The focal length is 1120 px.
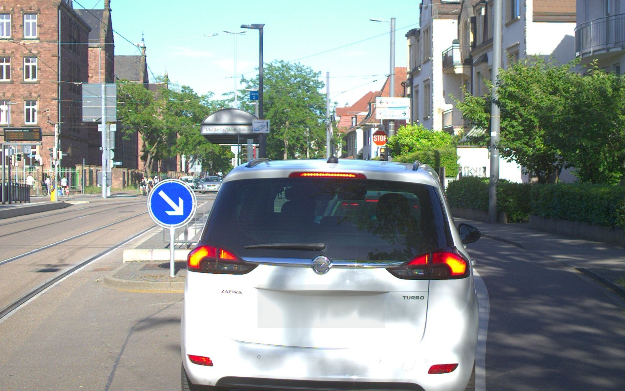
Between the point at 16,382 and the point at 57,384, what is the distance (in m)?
0.34

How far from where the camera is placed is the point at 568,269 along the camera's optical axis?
63.8ft

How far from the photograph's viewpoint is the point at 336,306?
6.30m

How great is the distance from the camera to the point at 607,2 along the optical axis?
127 ft

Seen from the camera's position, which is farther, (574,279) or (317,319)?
(574,279)

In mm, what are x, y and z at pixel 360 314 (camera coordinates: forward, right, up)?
(6359, 285, -697)

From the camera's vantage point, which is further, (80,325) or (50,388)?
(80,325)

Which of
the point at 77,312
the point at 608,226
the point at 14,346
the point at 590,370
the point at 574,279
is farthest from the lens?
the point at 608,226

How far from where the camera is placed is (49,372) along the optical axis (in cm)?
863

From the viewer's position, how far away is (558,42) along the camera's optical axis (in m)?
49.5

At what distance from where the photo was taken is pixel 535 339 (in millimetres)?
10966

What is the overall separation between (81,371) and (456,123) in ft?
195

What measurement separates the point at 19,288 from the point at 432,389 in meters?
10.1

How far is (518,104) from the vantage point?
34323mm

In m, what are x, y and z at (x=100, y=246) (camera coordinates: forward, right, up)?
(23.89, -4.51, -1.17)

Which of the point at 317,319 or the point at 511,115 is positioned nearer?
the point at 317,319

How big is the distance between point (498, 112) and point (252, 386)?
31.0m

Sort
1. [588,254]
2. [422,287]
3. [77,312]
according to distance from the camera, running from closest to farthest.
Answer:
[422,287]
[77,312]
[588,254]

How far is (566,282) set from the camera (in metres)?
16.8

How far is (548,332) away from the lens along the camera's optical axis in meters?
11.6

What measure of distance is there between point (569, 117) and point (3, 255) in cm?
1596

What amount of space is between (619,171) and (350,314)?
947 inches

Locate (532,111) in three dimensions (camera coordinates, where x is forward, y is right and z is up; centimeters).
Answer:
(3456, 688, 246)
